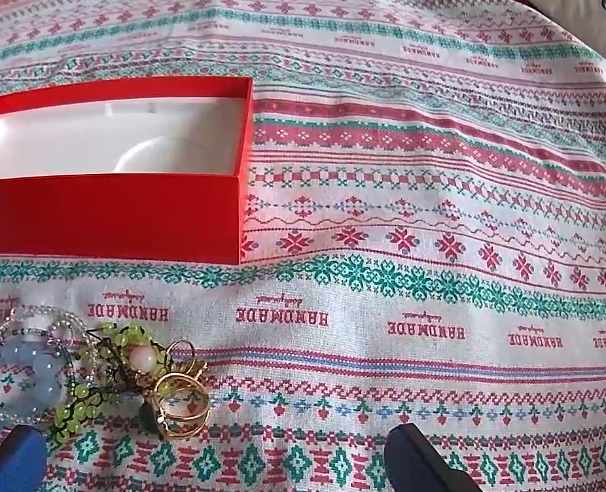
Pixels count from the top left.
Along the optical axis, the patterned bedspread at x=427, y=198 is offset behind the open red box at x=101, y=216 by 0.07 meters.
Along the optical axis, point x=415, y=80 is offset behind point x=509, y=281 by 0.13 meters.
Along the optical axis, point x=154, y=70 is offset behind point x=453, y=253 by 0.08 meters.
The distance from point x=415, y=80 to point x=453, y=253 is 0.21 meters.
